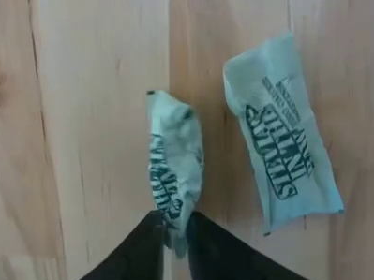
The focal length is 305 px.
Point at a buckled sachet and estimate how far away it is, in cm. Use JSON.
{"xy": [173, 208], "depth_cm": 10.0}
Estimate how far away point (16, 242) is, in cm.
12.8
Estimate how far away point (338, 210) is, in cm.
10.0
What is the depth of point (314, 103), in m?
0.10
